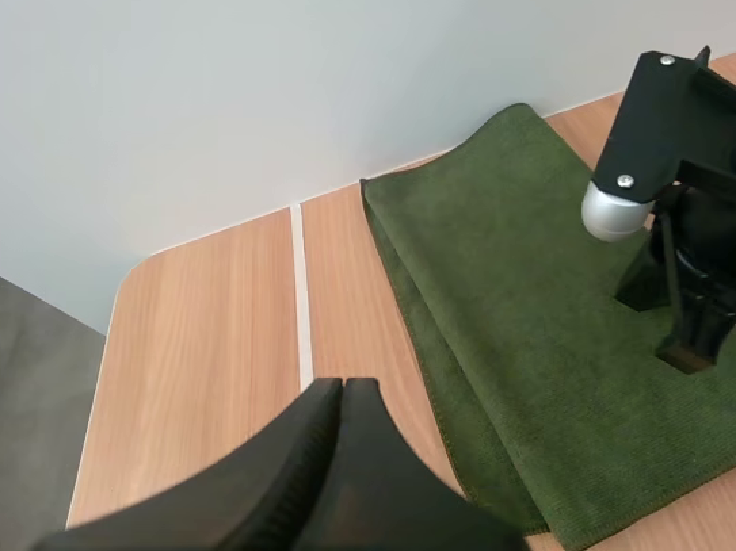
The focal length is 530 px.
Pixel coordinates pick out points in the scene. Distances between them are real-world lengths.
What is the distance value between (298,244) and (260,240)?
0.157ft

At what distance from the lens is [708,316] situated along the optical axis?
0.248 metres

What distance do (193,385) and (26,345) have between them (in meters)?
1.533

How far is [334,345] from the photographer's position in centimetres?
45.0

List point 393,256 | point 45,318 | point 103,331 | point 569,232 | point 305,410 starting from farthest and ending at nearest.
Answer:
point 45,318 > point 103,331 > point 393,256 > point 569,232 > point 305,410

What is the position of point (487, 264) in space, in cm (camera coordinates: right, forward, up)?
(10.1, 43.8, 0.9)

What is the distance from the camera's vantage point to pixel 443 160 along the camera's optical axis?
1.717 ft

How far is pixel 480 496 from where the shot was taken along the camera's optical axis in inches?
13.49

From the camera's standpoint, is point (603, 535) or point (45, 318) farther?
point (45, 318)

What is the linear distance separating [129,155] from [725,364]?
20.06 inches

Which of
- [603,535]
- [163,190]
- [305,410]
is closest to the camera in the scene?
[305,410]

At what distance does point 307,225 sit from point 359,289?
4.28 inches

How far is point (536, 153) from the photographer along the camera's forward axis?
1.591 ft

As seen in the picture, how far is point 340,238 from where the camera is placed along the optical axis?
516 mm

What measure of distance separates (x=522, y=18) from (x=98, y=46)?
336 millimetres

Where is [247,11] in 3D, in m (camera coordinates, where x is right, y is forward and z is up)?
(-0.091, 0.398, 0.200)

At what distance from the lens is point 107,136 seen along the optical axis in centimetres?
47.1

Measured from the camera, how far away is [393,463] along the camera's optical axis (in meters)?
0.078

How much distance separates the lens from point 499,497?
0.338 metres

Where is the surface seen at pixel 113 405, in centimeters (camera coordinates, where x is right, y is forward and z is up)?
(-23.6, 50.3, -12.1)

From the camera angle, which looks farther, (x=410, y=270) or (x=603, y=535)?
(x=410, y=270)

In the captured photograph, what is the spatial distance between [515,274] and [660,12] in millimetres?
265

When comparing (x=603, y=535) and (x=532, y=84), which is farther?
(x=532, y=84)
